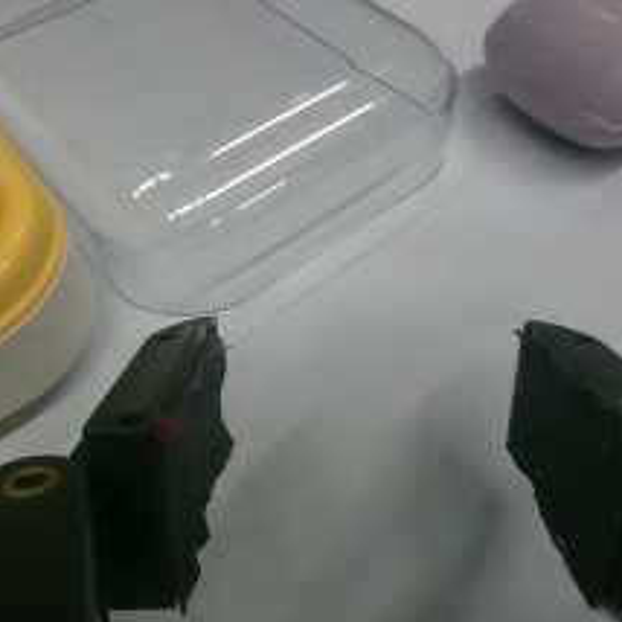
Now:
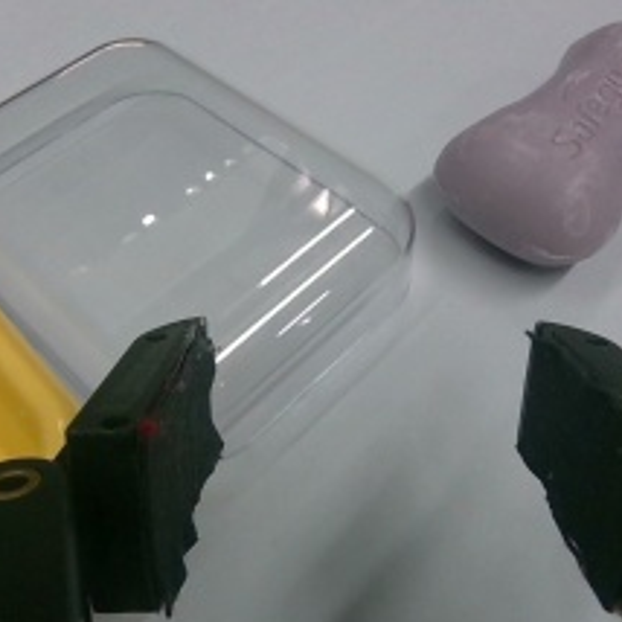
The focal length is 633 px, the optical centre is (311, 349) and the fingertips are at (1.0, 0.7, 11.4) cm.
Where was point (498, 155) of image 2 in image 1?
[559, 11]
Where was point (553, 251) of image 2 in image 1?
[613, 120]
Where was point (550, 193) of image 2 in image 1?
[616, 49]
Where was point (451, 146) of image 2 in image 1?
[510, 10]
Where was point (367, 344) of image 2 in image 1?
[391, 212]
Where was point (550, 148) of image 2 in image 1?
[619, 5]
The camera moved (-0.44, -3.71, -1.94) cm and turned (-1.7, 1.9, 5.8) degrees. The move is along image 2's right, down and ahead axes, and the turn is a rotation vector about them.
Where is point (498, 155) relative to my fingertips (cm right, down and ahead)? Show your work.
Same point in image 1: (559, 11)
Lens distortion: small
Corrected for the turn = (559, 11) rotated by (1.7, -1.9, -5.8) degrees = (503, -32)
Shift in y = -32 − 155 = -187 px
Pixels from centre = -32 − 349 = -381 px
Depth = (focal length × move down − pixels from centre × move ahead) / shift = (633 × (-3.71) − (-381) × (-1.94)) / (-187) = (-2348.43 − 739.14) / (-187) = -3087.57 / (-187) = 16.5 cm
Right of the camera = (x − centre x) × depth / focal length = (498 − 311) × 16.5 / 633 = 4.9 cm
Down from the camera = (y − centre y) × depth / focal length = (155 − 349) × 16.5 / 633 = -5.1 cm
From the fingertips = (right, down, depth) − fingertips = (4.9, -5.1, 16.5) − (1.0, 0.7, 11.4) = (3.9, -5.8, 5.1) cm
Between the fingers? no
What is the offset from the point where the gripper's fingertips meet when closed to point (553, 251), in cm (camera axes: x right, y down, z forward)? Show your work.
Same point in image 1: (613, 120)
Lens distortion: small
Corrected for the turn = (613, 120) rotated by (1.7, -1.9, -5.8) degrees = (566, 74)
Shift in y = 74 − 251 = -177 px
Pixels from centre = 74 − 349 = -275 px
Depth = (focal length × move down − pixels from centre × move ahead) / shift = (633 × (-3.71) − (-275) × (-1.94)) / (-177) = (-2348.43 − 533.5) / (-177) = -2881.93 / (-177) = 16.3 cm
Right of the camera = (x − centre x) × depth / focal length = (553 − 311) × 16.3 / 633 = 6.2 cm
Down from the camera = (y − centre y) × depth / focal length = (251 − 349) × 16.3 / 633 = -2.5 cm
From the fingertips = (right, down, depth) − fingertips = (6.2, -2.5, 16.3) − (1.0, 0.7, 11.4) = (5.2, -3.2, 4.9) cm
Between the fingers? no
